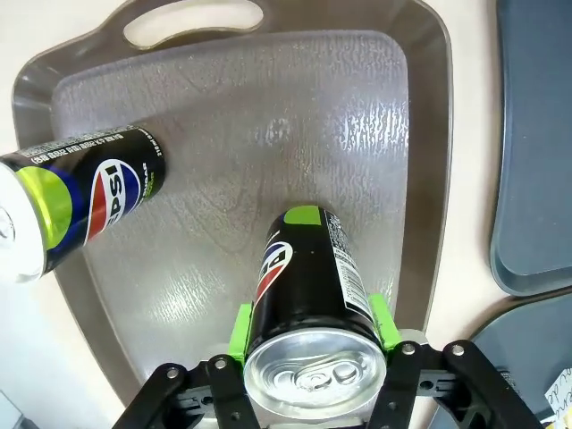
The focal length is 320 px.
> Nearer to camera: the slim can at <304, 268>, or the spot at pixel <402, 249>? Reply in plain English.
The slim can at <304, 268> and the spot at pixel <402, 249> differ in depth, and the closer of them is the slim can at <304, 268>.
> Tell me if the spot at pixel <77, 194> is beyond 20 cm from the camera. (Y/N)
N
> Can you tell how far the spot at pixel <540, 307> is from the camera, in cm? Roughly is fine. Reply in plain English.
In this image, the depth of the spot at pixel <540, 307> is roughly 23 cm.
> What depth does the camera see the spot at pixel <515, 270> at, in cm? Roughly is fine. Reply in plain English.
The camera is separated from the spot at pixel <515, 270> by 22 cm.
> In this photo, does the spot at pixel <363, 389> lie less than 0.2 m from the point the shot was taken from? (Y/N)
Y
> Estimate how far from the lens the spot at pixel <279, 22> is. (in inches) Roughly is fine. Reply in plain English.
The camera is separated from the spot at pixel <279, 22> by 6 in.
